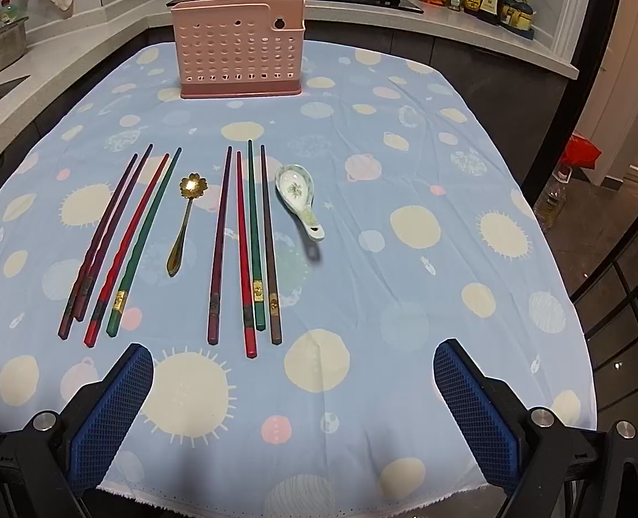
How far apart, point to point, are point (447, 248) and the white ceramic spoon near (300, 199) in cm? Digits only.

14.5

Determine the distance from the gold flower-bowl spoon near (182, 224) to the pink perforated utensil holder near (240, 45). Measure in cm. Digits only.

27.7

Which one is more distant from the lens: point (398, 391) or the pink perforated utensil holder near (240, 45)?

pink perforated utensil holder near (240, 45)

